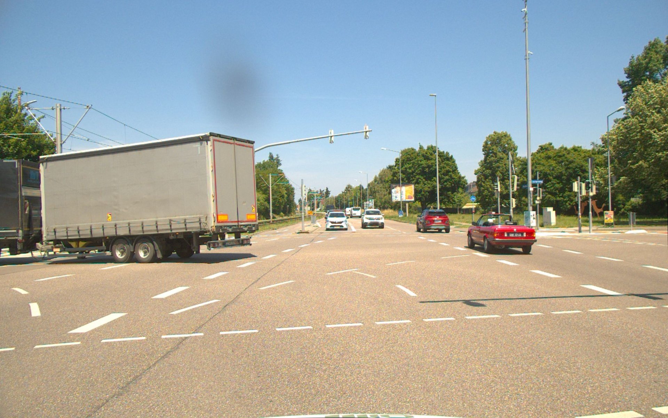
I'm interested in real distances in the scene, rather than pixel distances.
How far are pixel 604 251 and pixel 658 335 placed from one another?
1456cm

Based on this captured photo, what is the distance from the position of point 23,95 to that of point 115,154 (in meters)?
25.8

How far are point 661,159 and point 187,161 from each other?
38.7m

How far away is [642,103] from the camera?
44900 millimetres

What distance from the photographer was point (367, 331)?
23.4 feet

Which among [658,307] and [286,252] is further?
[286,252]

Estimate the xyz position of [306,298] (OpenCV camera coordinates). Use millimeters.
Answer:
(-584, 1568, 9948)

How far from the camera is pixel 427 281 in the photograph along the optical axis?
11903mm

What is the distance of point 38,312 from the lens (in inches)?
360

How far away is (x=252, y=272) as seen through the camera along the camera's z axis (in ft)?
46.8

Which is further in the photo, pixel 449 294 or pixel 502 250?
pixel 502 250

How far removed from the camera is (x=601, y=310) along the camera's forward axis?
8.52 metres

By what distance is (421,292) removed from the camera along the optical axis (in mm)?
10489

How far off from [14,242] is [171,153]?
794cm

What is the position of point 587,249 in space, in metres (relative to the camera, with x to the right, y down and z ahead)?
(9.31, 1.57, 21.12)

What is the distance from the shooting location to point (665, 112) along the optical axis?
43922 mm

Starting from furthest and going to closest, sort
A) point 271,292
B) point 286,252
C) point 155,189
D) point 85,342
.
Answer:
point 286,252
point 155,189
point 271,292
point 85,342

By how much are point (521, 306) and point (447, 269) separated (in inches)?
225

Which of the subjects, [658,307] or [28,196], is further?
[28,196]

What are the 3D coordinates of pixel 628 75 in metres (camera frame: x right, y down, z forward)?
(34.55, -14.80, 67.28)

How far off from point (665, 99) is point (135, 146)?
42.1 metres

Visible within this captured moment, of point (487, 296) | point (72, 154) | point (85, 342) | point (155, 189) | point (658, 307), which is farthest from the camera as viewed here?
point (72, 154)

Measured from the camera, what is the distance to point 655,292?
10.4 m
